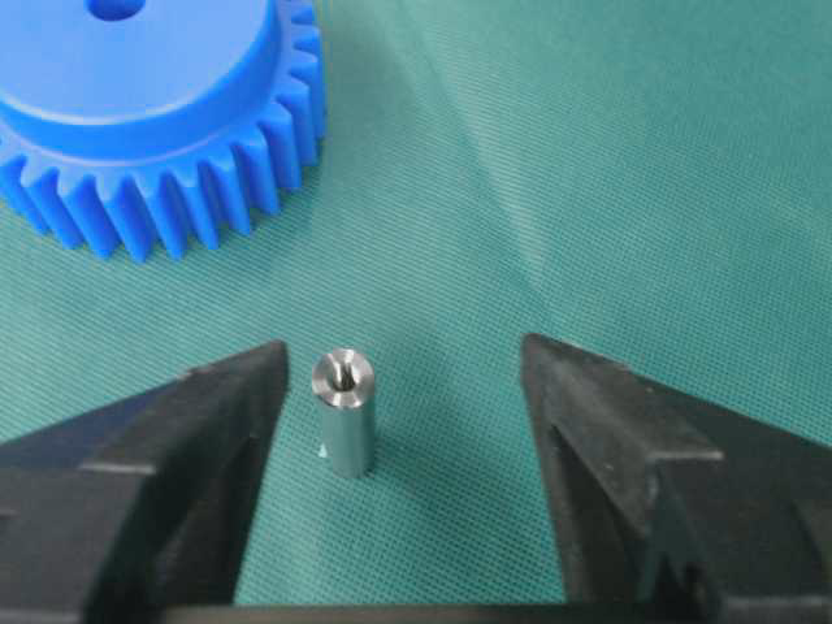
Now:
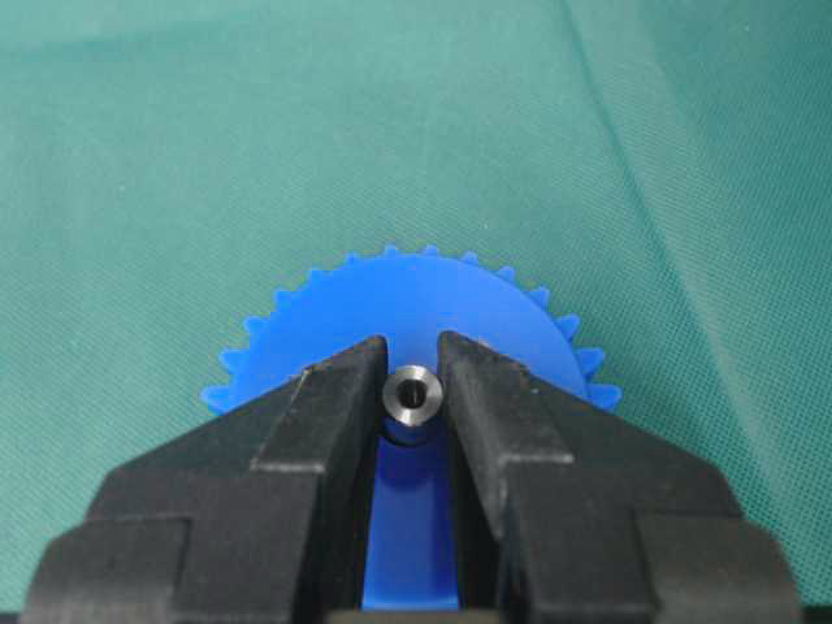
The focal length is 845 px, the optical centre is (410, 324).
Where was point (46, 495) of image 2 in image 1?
out of view
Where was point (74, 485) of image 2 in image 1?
out of view
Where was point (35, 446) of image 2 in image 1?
out of view
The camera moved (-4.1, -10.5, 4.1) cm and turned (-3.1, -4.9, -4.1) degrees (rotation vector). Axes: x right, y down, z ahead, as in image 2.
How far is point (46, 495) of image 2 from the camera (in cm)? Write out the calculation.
Same point in image 1: out of view, so can't triangulate
Depth ≈ 19.4 cm
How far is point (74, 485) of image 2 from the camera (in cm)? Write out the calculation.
Same point in image 1: out of view, so can't triangulate
Depth ≈ 19.4 cm
